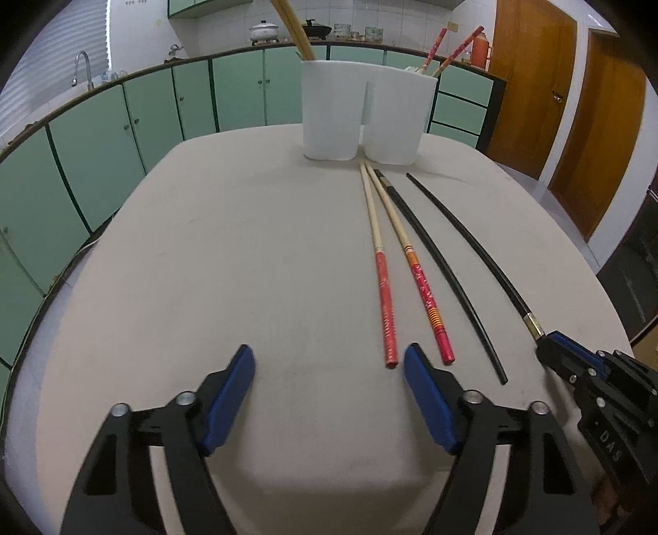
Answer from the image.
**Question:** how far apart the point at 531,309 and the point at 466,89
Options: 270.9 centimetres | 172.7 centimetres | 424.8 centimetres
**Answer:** 172.7 centimetres

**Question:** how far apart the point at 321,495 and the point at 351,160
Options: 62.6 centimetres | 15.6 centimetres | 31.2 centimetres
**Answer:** 31.2 centimetres

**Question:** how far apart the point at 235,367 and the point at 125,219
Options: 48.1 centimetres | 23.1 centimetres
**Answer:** 23.1 centimetres

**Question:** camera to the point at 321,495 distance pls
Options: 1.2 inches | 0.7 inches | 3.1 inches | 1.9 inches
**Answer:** 3.1 inches

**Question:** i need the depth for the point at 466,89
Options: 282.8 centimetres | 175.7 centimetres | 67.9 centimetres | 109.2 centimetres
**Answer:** 109.2 centimetres

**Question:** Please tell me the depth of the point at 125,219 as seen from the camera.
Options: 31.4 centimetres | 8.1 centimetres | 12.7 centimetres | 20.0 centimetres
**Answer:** 20.0 centimetres

